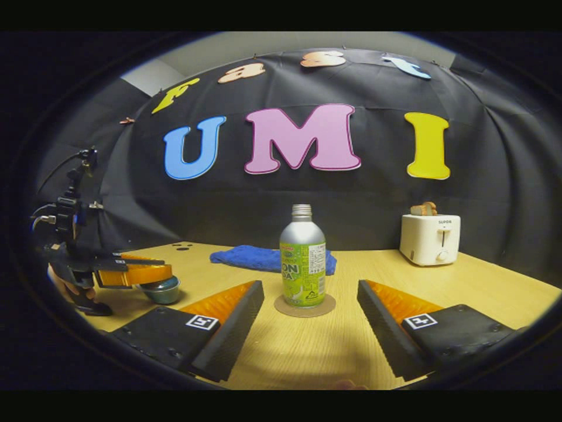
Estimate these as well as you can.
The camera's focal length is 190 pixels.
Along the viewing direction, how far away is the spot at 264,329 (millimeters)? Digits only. 208
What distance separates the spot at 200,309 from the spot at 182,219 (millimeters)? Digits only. 723
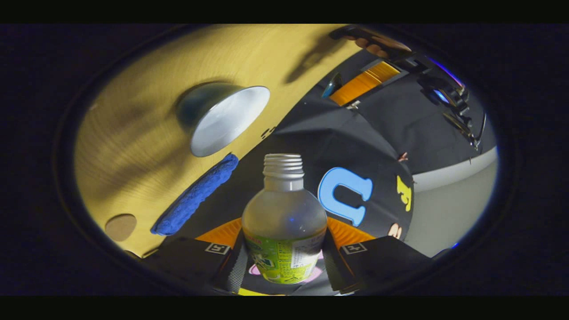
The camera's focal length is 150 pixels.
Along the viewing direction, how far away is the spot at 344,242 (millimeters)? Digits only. 76
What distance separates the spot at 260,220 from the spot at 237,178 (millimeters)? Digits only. 498
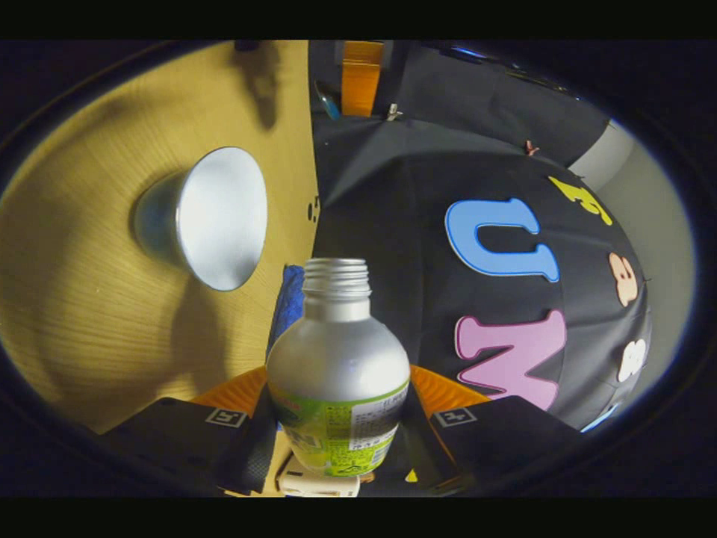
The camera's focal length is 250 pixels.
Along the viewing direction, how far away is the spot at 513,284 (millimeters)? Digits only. 490
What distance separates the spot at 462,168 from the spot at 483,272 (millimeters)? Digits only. 310
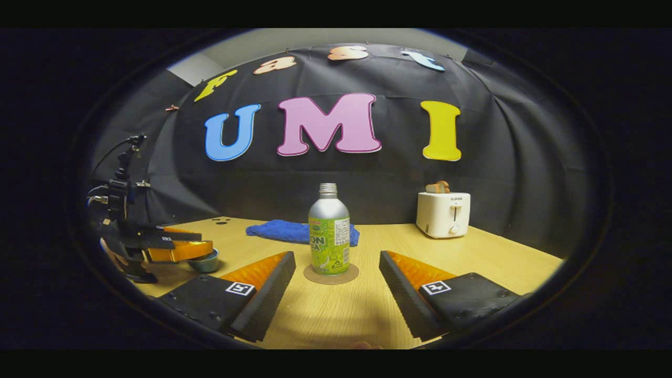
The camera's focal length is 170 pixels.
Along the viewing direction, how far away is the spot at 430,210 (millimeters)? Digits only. 456
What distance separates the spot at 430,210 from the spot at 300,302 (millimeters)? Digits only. 447
